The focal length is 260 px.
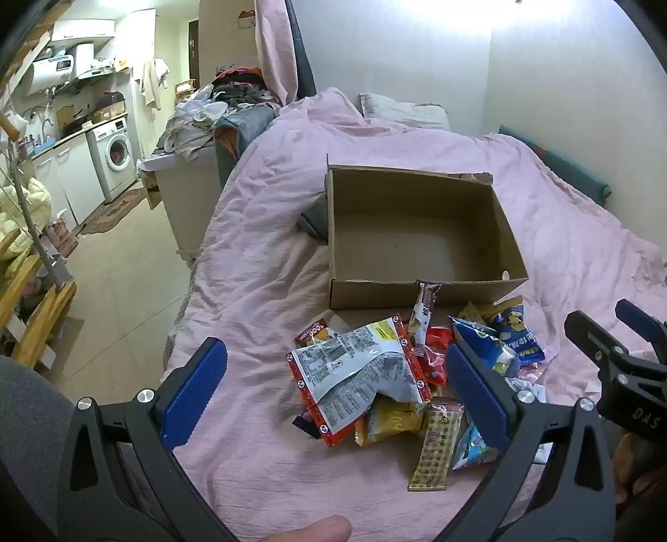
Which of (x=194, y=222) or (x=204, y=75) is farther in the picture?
(x=204, y=75)

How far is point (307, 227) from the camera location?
0.46m

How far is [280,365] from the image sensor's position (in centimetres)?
27.5

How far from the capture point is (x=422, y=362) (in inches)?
8.93

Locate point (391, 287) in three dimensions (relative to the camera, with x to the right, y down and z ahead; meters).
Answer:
(0.063, 0.022, 0.281)

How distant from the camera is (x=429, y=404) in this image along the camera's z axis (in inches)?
7.27

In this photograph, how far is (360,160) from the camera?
2.627ft

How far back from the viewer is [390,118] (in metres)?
1.38

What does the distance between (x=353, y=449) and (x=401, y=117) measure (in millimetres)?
1687

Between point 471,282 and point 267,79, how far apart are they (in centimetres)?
109.3

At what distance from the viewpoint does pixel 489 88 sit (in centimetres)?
131.5

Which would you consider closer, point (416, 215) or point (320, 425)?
point (320, 425)

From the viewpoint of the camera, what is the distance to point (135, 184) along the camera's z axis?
198.9cm

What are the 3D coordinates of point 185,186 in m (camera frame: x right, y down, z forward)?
(-0.533, -0.290, 0.773)

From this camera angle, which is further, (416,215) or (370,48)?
(370,48)

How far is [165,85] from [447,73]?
2876 mm

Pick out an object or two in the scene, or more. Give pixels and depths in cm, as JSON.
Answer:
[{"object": "slim brown-and-white stick packet", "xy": [423, 317], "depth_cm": 24.2}, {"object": "floor", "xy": [121, 274], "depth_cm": 104.6}, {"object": "red-edged packet", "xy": [359, 375], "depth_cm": 19.2}, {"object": "bed", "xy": [259, 233], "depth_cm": 46.2}]

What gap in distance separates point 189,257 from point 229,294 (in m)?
0.83
